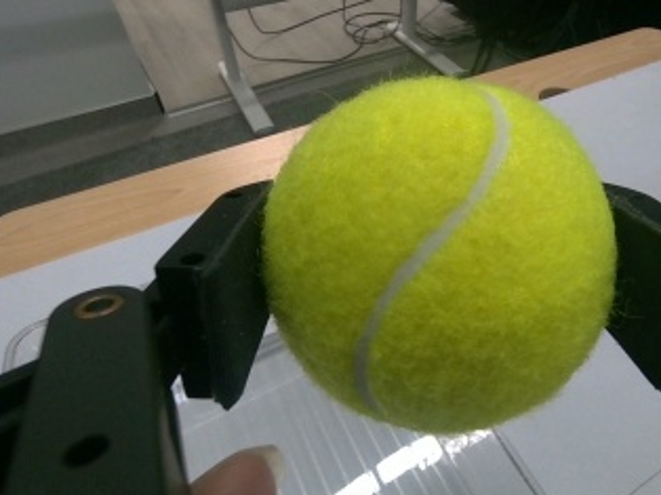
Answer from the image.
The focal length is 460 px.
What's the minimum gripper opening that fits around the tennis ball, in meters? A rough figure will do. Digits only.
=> 0.07
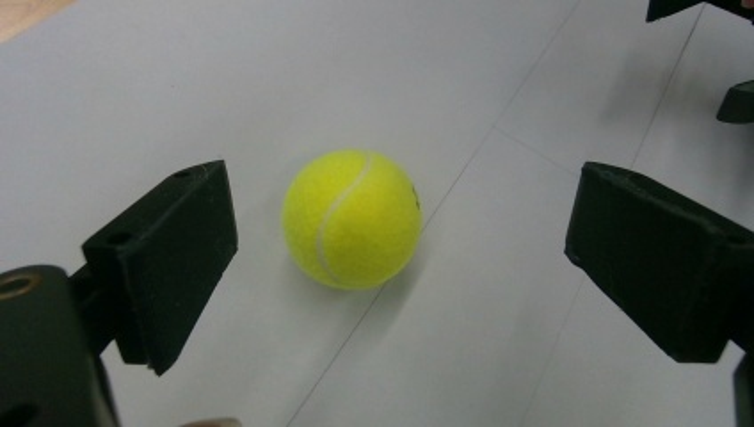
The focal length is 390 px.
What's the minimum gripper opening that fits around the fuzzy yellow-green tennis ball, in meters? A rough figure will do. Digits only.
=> 0.06
